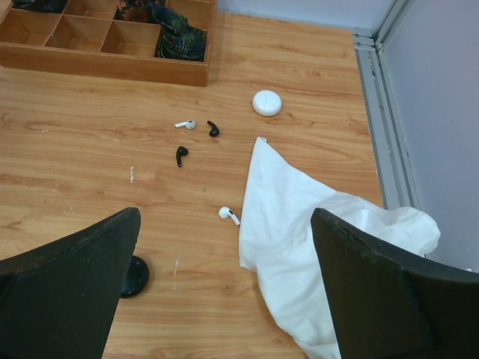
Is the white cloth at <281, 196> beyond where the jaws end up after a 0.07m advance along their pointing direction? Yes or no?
yes
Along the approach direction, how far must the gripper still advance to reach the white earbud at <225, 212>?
0.139m more.
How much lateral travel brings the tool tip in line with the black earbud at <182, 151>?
0.076m left.
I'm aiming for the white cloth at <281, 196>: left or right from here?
I'm going with right.
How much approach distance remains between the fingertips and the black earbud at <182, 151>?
0.231m forward.
